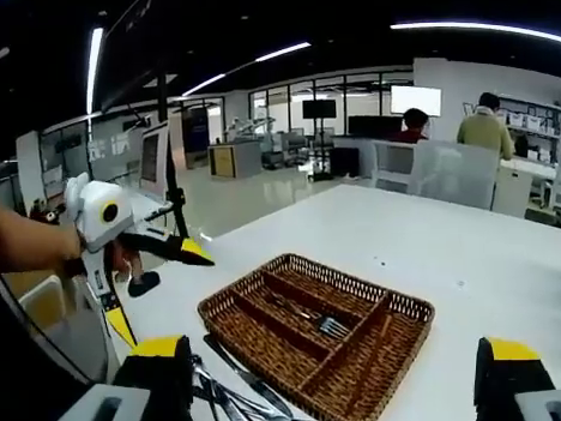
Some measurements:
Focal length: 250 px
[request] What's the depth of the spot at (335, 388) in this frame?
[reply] about 0.284 m
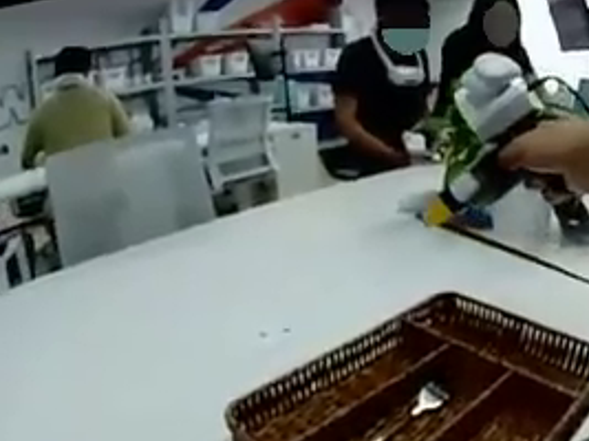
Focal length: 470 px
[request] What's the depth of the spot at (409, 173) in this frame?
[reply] about 1.557 m
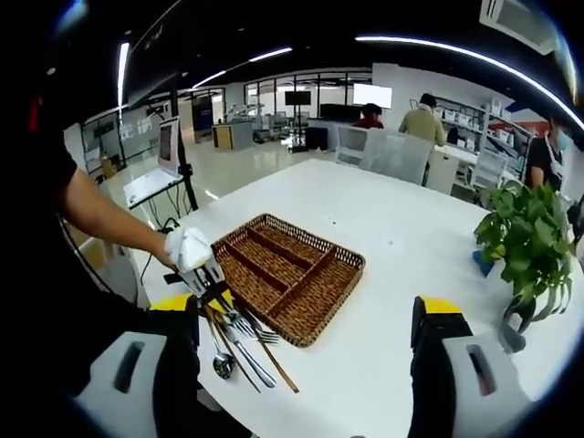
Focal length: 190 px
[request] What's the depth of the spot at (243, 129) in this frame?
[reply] about 4.893 m
